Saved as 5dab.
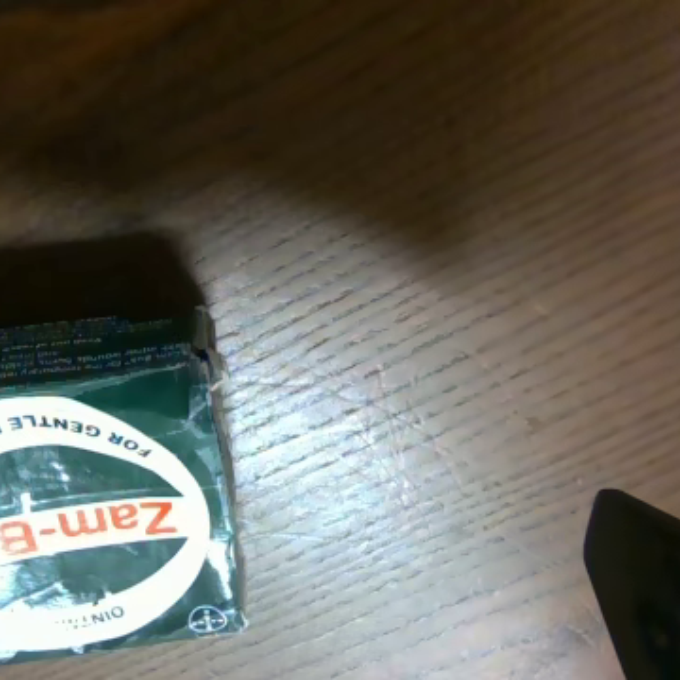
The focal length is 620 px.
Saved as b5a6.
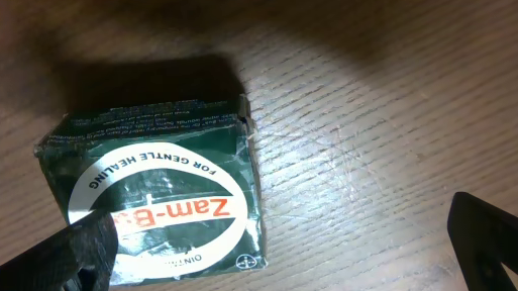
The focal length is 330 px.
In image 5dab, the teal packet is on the left.
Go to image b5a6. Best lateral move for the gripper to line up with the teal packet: left.
